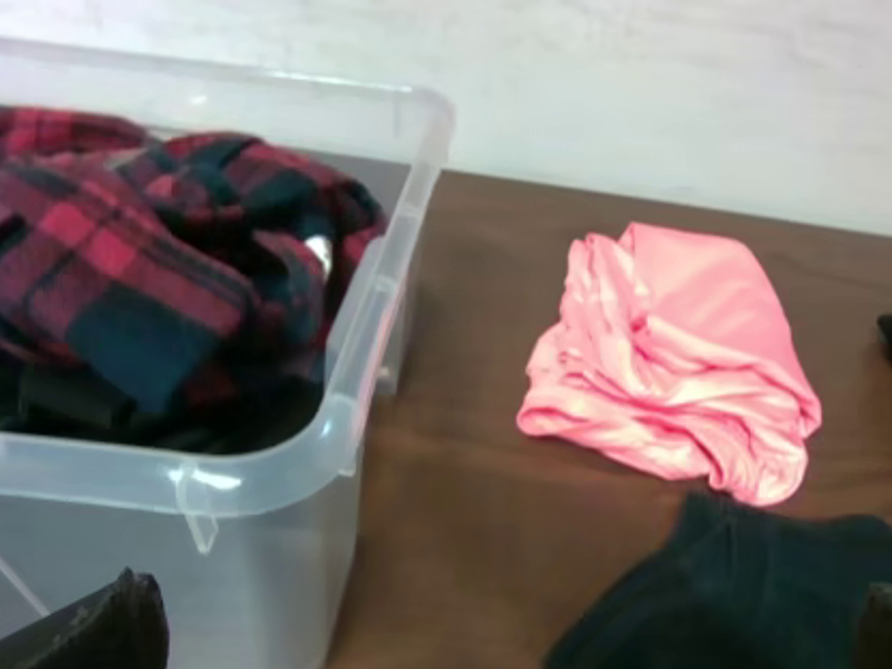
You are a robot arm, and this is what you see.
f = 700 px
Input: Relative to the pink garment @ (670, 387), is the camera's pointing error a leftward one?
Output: yes
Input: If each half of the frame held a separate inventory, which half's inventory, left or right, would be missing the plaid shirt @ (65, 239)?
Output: right
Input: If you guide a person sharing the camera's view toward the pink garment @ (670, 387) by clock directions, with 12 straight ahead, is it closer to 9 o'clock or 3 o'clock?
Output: 3 o'clock
